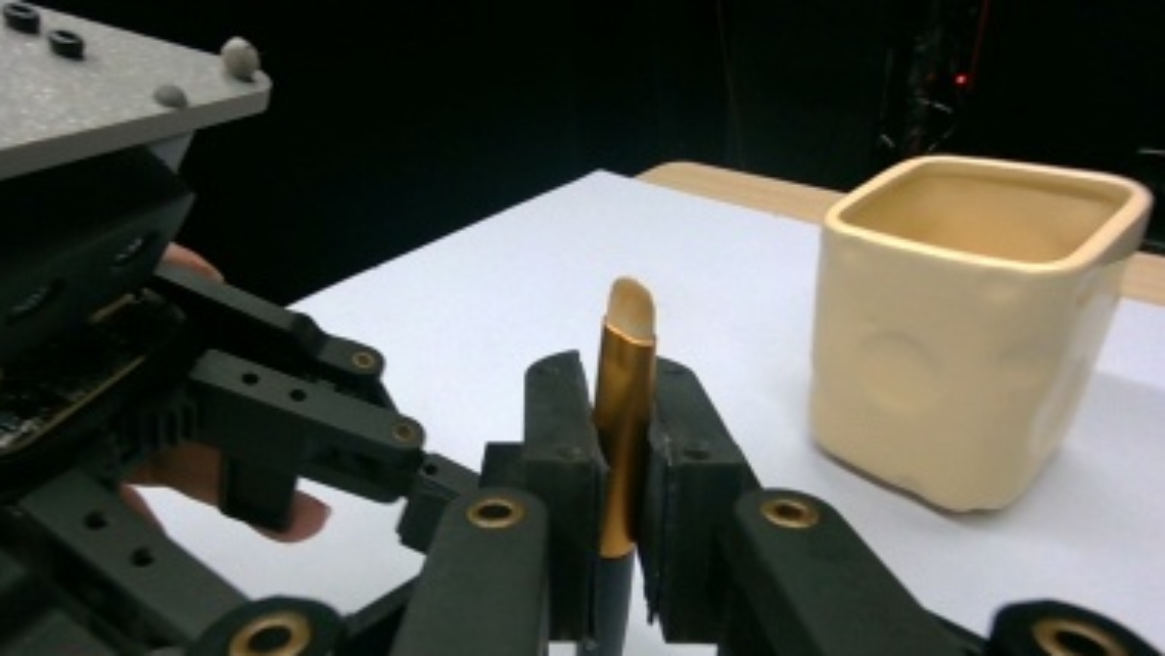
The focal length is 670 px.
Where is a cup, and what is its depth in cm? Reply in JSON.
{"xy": [970, 372], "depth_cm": 21.6}
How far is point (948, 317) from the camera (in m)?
0.213
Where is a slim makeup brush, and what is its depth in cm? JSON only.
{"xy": [623, 409], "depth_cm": 8.4}
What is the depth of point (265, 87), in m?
0.107
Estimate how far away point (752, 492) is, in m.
0.074
